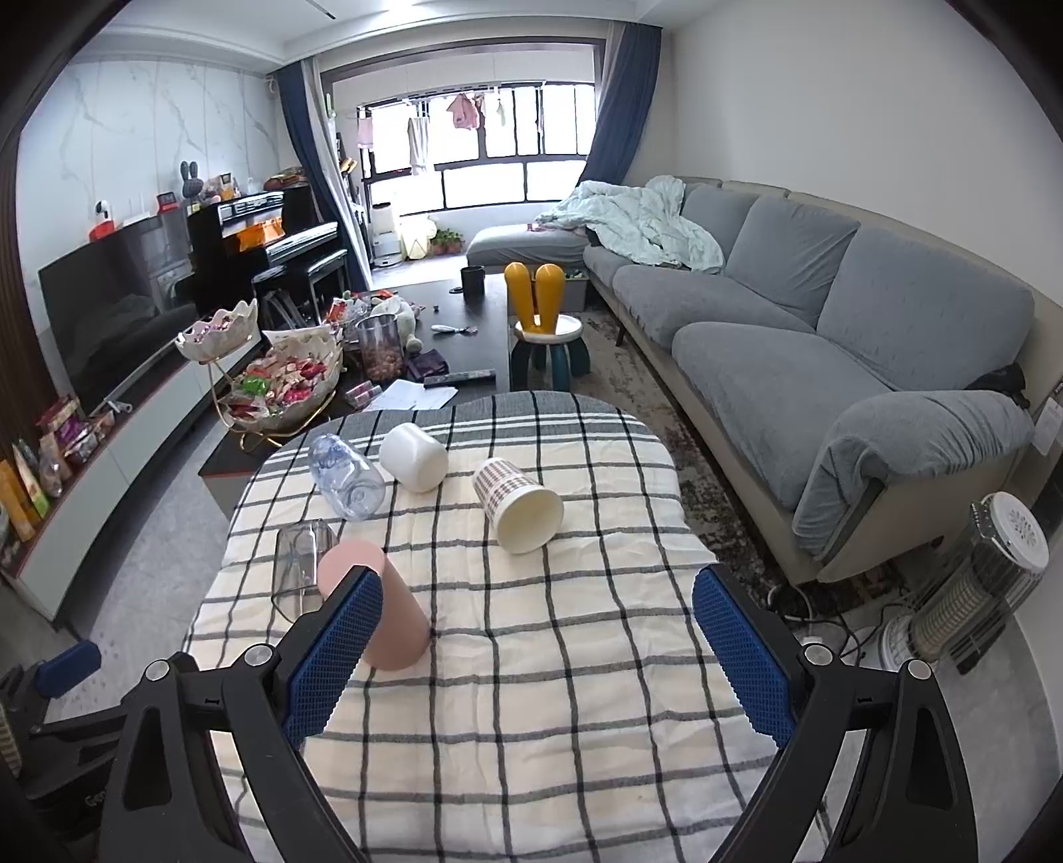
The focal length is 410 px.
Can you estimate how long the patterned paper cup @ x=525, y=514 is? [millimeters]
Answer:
approximately 101 mm
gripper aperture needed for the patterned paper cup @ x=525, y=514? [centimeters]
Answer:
approximately 6 cm
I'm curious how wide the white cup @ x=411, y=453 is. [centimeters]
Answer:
approximately 9 cm
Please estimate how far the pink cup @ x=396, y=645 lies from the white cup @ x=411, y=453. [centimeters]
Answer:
approximately 22 cm
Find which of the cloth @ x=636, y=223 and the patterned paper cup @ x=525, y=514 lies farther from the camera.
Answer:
the cloth
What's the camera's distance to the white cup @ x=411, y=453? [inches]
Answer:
approximately 18 in
